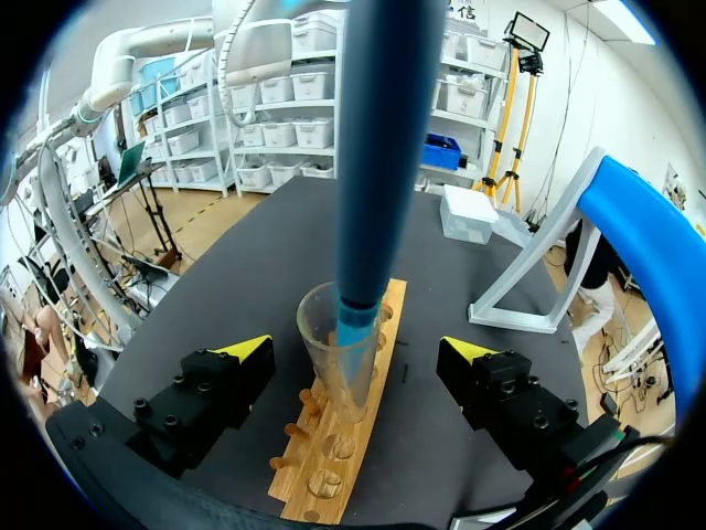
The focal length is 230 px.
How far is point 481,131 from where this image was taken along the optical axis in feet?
5.476

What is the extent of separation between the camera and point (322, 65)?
160.3cm

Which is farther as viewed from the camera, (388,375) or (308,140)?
(308,140)

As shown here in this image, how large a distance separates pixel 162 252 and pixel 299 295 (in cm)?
193.8

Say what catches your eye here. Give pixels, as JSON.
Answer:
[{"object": "test tube", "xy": [332, 364]}]

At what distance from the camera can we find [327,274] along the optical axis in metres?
0.358

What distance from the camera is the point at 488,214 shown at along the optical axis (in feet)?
1.318

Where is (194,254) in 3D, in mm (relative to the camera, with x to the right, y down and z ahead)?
(-1298, -28, 1529)

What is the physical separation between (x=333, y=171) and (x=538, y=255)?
188.8cm

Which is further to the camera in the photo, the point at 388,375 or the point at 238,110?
the point at 238,110

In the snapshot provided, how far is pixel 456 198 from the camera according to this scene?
44.4 centimetres

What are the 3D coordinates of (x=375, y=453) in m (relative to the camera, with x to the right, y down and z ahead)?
(0.017, 0.189, 0.166)

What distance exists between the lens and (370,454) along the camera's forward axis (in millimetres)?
165

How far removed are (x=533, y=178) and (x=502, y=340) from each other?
233.4 cm

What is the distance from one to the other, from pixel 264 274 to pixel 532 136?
2.428 m

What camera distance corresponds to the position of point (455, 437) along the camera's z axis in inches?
6.80

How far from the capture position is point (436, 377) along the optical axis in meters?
0.232

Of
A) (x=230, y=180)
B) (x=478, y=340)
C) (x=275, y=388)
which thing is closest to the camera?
(x=275, y=388)
